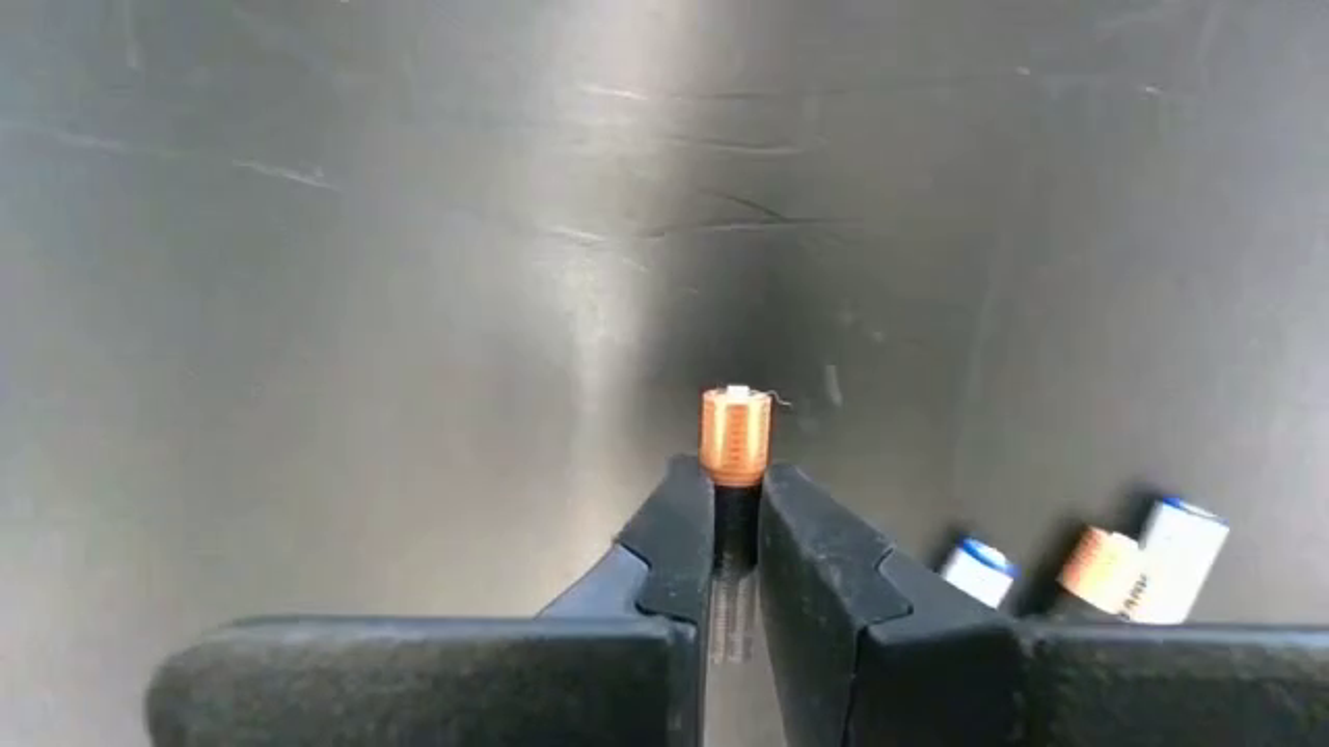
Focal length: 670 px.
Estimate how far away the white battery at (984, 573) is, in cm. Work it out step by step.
True span ≈ 1.2 cm
Edges: (952, 554), (1007, 587)
Apparent span = √((1007 - 952)² + (587 - 554)²) = 64 px
Distance from the camera = focal length × true span / apparent span = 670 × 1.2 / 64 = 12.6 cm
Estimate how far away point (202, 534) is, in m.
0.139
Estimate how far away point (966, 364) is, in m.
0.123
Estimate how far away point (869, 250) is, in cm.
11.9
